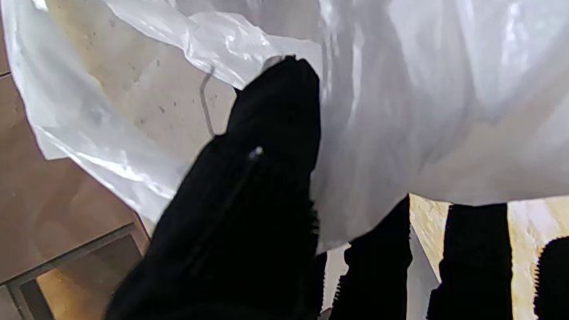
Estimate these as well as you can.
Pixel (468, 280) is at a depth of 119 millimeters.
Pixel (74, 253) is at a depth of 533 millimeters.
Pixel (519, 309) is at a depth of 365 millimeters.
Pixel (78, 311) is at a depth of 526 millimeters.
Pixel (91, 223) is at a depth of 531 millimeters.
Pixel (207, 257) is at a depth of 64 millimeters.
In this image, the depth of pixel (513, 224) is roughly 316 millimeters.
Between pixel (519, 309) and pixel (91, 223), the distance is 465 millimeters.
